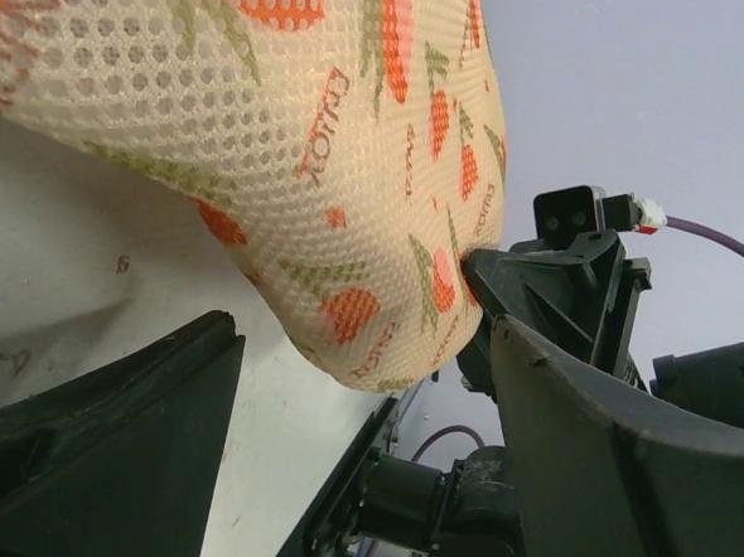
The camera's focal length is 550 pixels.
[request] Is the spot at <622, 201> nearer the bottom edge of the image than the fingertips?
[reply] No.
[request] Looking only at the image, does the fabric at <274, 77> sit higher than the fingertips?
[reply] Yes.
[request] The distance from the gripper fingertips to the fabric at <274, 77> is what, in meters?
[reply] The gap is 0.079 meters.
